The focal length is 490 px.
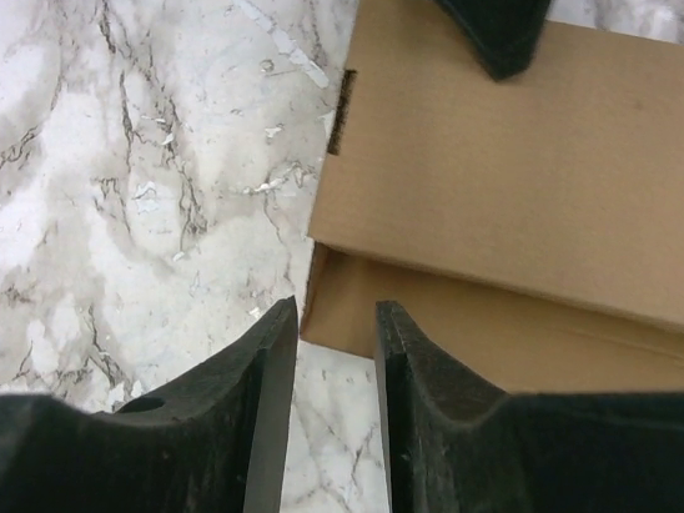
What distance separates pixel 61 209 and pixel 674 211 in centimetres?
25.8

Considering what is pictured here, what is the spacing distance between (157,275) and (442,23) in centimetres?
16.6

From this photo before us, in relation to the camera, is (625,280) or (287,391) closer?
(287,391)

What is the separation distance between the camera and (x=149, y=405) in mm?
75

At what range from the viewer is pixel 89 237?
0.238 metres

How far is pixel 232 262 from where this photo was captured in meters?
0.230

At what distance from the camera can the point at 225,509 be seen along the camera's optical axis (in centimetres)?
7.1

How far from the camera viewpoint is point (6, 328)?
24.5 centimetres

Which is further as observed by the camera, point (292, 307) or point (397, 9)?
point (397, 9)

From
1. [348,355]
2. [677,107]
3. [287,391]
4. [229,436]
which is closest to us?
[229,436]

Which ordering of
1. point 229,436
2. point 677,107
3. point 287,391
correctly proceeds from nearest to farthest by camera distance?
1. point 229,436
2. point 287,391
3. point 677,107

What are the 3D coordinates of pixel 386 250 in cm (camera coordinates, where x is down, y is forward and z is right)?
(-0.2, 16.6, 1.5)

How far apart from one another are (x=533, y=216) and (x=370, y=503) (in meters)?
0.151

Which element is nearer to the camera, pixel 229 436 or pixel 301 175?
pixel 229 436

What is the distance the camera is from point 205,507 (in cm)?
6.5

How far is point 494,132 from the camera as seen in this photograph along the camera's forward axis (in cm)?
16.0

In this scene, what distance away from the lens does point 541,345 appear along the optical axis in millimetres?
202

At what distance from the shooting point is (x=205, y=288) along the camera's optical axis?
0.232 metres

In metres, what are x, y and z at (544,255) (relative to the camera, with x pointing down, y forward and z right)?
(0.000, 0.159, 0.067)

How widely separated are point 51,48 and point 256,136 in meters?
0.112

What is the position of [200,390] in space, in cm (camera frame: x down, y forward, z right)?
(2.2, 8.2, -2.3)

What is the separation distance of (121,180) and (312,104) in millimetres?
98

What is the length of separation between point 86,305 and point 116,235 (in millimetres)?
37
